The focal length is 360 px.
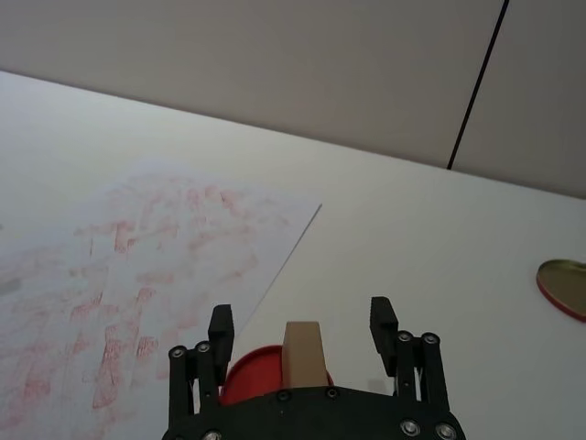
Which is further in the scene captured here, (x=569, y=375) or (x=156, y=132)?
(x=156, y=132)

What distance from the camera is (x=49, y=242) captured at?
282 millimetres

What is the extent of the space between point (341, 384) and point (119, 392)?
121mm

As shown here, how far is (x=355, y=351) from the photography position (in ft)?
0.72

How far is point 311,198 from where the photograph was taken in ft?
1.15

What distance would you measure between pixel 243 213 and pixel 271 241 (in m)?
0.05

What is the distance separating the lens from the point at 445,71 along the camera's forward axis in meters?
0.38

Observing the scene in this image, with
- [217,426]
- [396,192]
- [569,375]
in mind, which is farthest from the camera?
[396,192]

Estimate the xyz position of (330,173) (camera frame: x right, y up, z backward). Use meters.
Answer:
(0.039, 0.050, -0.393)

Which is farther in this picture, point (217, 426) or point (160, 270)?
point (160, 270)

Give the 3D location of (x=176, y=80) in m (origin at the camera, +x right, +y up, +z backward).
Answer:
(-0.167, 0.197, -0.505)

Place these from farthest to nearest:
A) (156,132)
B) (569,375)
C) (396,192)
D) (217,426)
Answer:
(156,132) → (396,192) → (569,375) → (217,426)

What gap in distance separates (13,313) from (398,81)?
0.41 meters

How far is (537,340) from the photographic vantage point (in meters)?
0.24

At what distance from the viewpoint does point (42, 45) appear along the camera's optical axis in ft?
1.82

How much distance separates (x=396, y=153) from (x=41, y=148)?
415mm

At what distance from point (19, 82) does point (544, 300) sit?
76.5 centimetres

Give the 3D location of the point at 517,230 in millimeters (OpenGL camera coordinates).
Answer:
(206, -10, -330)

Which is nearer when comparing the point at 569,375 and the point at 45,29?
the point at 569,375

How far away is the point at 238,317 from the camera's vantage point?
0.773 ft

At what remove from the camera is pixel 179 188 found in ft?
1.16

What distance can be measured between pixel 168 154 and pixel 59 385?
0.27 meters

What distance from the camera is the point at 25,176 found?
355mm
